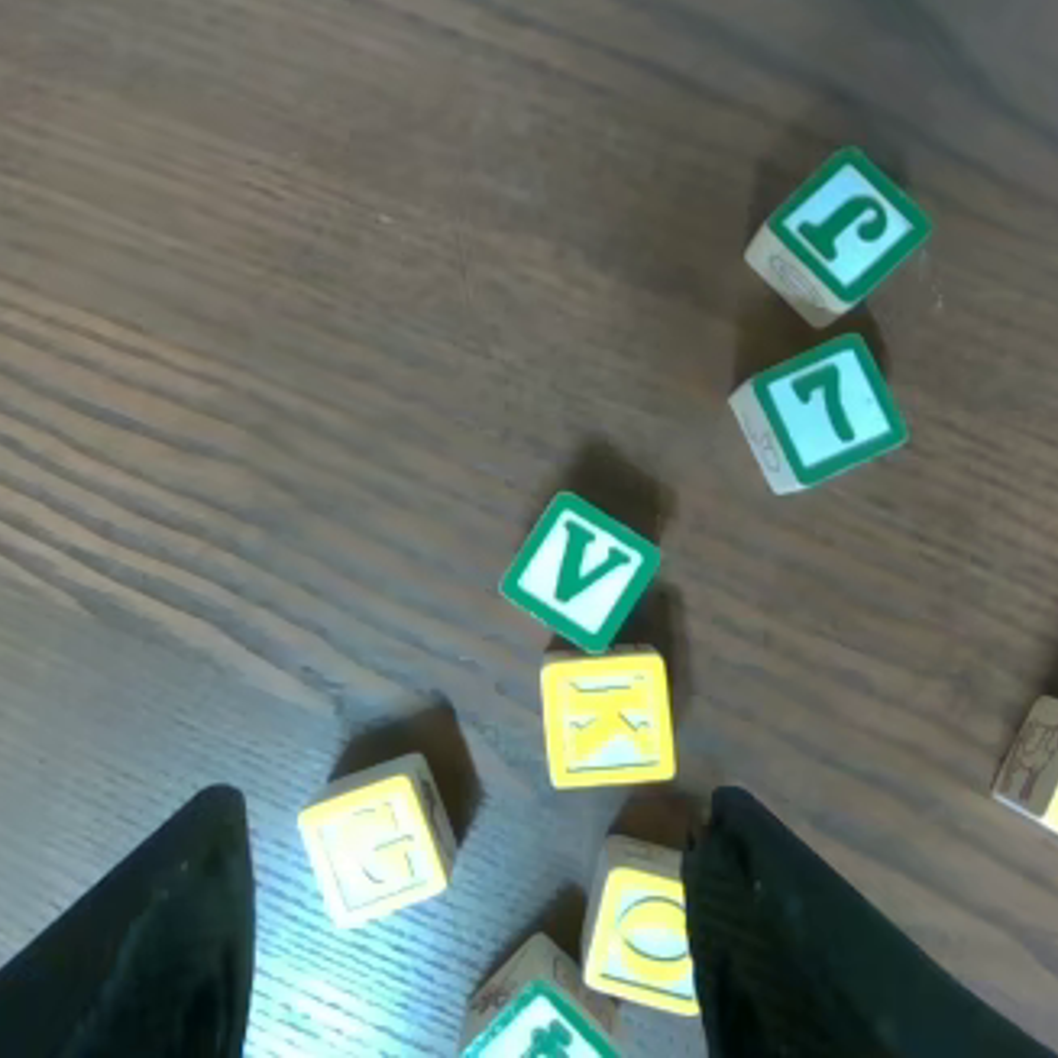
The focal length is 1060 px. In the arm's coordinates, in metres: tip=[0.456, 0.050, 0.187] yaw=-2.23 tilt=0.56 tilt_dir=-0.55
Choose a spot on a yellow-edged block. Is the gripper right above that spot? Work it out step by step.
Yellow-edged block: at (600, 690)
Going straight down, the gripper lands at: (501, 673)
Error right in the image ~ 0.025 m
Error up in the image ~ -0.001 m
Image right, in the arm's axes = (cos(yaw), sin(yaw)) = (cos(-2.23), sin(-2.23)) = (-0.612, -0.790)
Image up, in the arm's axes = (-sin(yaw), cos(yaw)) = (0.790, -0.612)
Move = error right * image right + error up * image up = 0.025 * (-0.612, -0.790) + (-0.001) * (0.790, -0.612) = (-0.016, -0.019) m
Target = tip + move = (0.456, 0.050) + (-0.016, -0.019) = (0.440, 0.031) m
Length of the move = sqrt((-0.016)**2 + (-0.019)**2) = 0.025 m
Lined up (within 0.02 m)? 0.025 >= 0.02, so no
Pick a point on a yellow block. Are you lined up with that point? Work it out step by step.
Yellow block: at (635, 930)
Going straight down, the gripper lands at: (501, 673)
Error right in the image ~ 0.033 m
Error up in the image ~ -0.058 m
Image right, in the arm's axes = (cos(yaw), sin(yaw)) = (cos(-2.23), sin(-2.23)) = (-0.612, -0.790)
Image up, in the arm's axes = (-sin(yaw), cos(yaw)) = (0.790, -0.612)
Move = error right * image right + error up * image up = 0.033 * (-0.612, -0.790) + (-0.058) * (0.790, -0.612) = (-0.066, 0.009) m
Target = tip + move = (0.456, 0.050) + (-0.066, 0.009) = (0.390, 0.059) m
Length of the move = sqrt((-0.066)**2 + 0.009**2) = 0.067 m
Lined up (within 0.02 m)? 0.067 >= 0.02, so no
